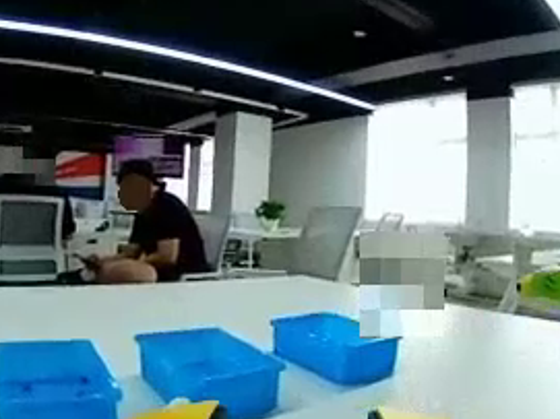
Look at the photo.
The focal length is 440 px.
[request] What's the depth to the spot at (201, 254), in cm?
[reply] 241.2
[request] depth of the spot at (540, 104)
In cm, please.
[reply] 421.3
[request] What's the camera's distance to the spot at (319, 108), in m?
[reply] 5.620
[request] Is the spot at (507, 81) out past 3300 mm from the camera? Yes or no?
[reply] yes
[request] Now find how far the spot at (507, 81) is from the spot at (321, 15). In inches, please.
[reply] 96.7
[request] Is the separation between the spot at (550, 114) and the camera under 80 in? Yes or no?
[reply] no
